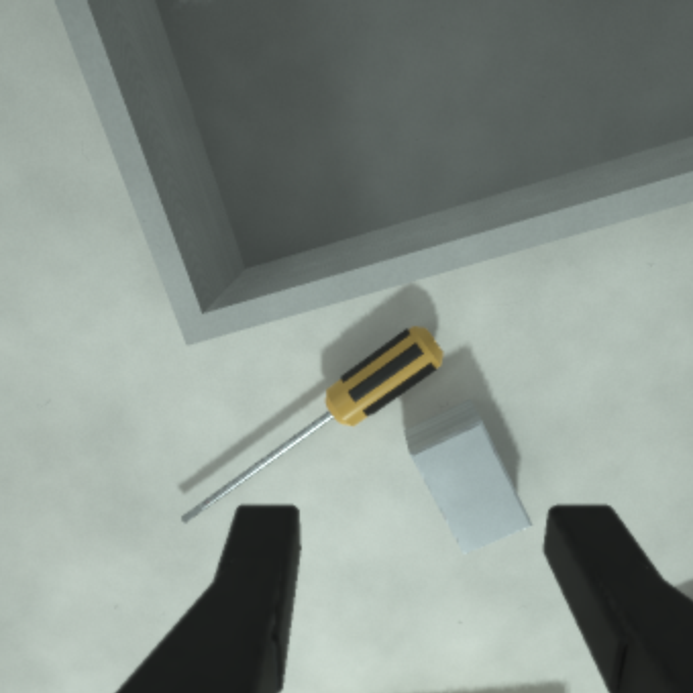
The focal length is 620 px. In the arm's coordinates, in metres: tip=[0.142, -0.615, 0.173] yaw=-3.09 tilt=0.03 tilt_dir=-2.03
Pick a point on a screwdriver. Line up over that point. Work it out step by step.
Screwdriver: pixel (357, 394)
Spot straight below the gripper: (376, 321)
Gap right in the picture: about -0.007 m
Gap up in the picture: about -0.021 m
Picture right, in the arm's axes = (cos(yaw), sin(yaw)) = (cos(-3.09), sin(-3.09)) = (-0.999, -0.052)
Picture up, in the arm's axes = (-sin(yaw), cos(yaw)) = (0.052, -0.999)
Move = gap right * picture right + gap up * picture up = -0.007 * (-0.999, -0.052) + (-0.021) * (0.052, -0.999) = (0.006, 0.021) m
Goal = tip + move = (0.142, -0.615) + (0.006, 0.021) = (0.148, -0.594) m
Distance to move = sqrt(0.006^2 + 0.021^2) = 0.022 m
Lined up already (within 0.02 m)? 0.022 >= 0.02, so no
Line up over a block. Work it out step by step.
Block: pixel (465, 477)
Spot straight below the gripper: (376, 321)
Gap right in the picture: about 0.030 m
Gap up in the picture: about -0.051 m
Picture right, in the arm's axes = (cos(yaw), sin(yaw)) = (cos(-3.09), sin(-3.09)) = (-0.999, -0.052)
Picture up, in the arm's axes = (-sin(yaw), cos(yaw)) = (0.052, -0.999)
Move = gap right * picture right + gap up * picture up = 0.030 * (-0.999, -0.052) + (-0.051) * (0.052, -0.999) = (-0.033, 0.049) m
Goal = tip + move = (0.142, -0.615) + (-0.033, 0.049) = (0.109, -0.566) m
Distance to move = sqrt((-0.033)^2 + 0.049^2) = 0.059 m
Lined up already (within 0.02 m)? 0.059 >= 0.02, so no
